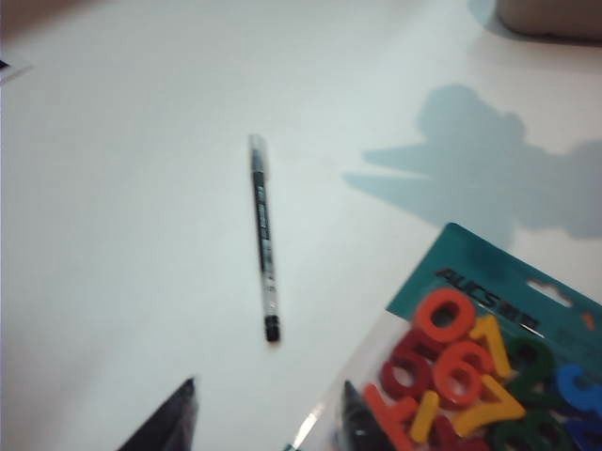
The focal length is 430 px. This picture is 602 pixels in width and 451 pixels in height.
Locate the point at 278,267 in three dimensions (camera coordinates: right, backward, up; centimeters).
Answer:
(-1.7, -24.2, -2.3)

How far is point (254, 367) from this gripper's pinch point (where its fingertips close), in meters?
0.12

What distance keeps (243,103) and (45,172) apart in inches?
5.68

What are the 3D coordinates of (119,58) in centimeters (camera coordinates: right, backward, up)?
(-16.0, -36.3, 14.2)

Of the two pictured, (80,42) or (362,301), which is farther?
(80,42)

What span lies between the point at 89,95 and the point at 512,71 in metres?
0.34

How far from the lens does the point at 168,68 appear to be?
356mm

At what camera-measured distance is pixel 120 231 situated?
10.05 inches

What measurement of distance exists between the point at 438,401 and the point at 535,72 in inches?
11.92

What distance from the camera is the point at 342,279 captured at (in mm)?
238

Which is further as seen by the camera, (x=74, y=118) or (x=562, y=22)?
(x=562, y=22)

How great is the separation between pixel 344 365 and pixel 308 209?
0.10 meters

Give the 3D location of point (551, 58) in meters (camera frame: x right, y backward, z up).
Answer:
(0.214, -0.378, 0.148)

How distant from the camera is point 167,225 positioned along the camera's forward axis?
258 mm

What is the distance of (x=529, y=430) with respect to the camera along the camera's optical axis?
0.594 feet

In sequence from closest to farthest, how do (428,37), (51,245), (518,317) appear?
(518,317)
(51,245)
(428,37)

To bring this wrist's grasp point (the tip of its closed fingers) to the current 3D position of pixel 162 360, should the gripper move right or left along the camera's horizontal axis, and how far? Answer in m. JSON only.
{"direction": "left", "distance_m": 0.062}

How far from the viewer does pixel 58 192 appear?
27.3cm

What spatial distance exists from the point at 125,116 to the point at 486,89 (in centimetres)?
28.3

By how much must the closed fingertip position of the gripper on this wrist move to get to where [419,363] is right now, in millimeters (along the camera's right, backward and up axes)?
(60, -103, -25)

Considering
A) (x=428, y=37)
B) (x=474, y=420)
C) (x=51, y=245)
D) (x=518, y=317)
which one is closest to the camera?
(x=474, y=420)

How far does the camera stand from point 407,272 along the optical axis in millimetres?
242

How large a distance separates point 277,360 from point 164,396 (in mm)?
54

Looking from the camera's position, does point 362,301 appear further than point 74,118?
No

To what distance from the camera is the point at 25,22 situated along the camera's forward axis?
1.300ft

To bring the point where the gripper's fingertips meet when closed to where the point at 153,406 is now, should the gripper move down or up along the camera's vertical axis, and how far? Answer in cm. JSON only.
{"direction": "down", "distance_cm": 4.5}

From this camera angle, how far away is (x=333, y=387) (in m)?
0.20
